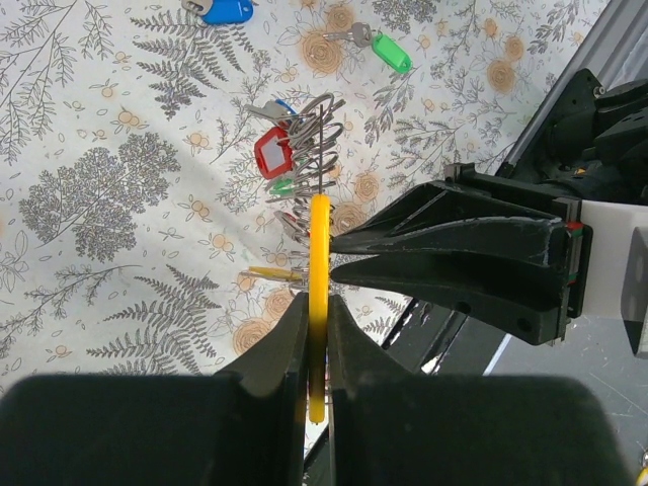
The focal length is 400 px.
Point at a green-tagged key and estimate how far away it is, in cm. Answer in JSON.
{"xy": [383, 45], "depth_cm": 40.9}
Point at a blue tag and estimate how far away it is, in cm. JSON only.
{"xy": [226, 14], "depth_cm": 35.6}
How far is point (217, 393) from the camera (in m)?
0.033
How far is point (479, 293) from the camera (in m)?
0.206
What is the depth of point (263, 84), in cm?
37.3
